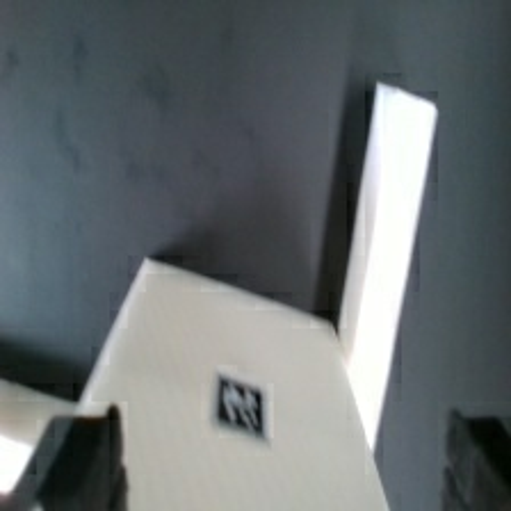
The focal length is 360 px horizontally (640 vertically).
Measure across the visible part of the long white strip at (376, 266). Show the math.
Physical size: about 3.3 cm
Opposite edges: (350, 262), (406, 271)
Size in the image = sqrt((406 - 350)^2 + (271 - 262)^2) = 57 px
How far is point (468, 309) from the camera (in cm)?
23.5
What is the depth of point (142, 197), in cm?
21.6
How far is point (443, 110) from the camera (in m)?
0.213
